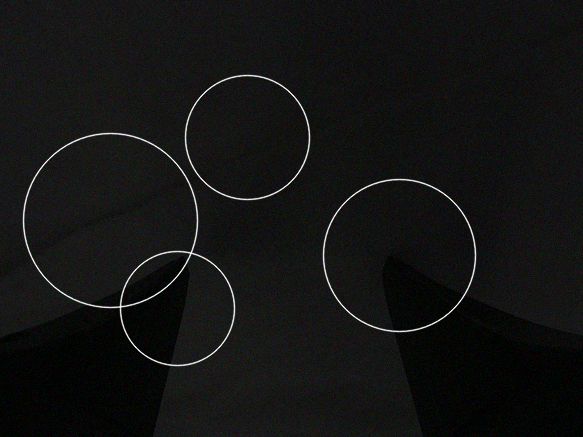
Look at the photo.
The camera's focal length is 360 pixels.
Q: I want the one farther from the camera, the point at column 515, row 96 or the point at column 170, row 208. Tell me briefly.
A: The point at column 170, row 208 sits farther back.
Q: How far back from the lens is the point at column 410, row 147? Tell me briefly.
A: About 12.8 cm from the camera.
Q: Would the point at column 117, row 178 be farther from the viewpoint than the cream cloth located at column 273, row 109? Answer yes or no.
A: yes
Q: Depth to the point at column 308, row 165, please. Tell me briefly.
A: It's 14.1 cm away.
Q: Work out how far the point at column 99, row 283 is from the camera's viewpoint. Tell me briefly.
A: That's 20.7 cm.
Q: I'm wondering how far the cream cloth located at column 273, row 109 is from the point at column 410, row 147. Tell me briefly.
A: My estimate is 5.3 cm.
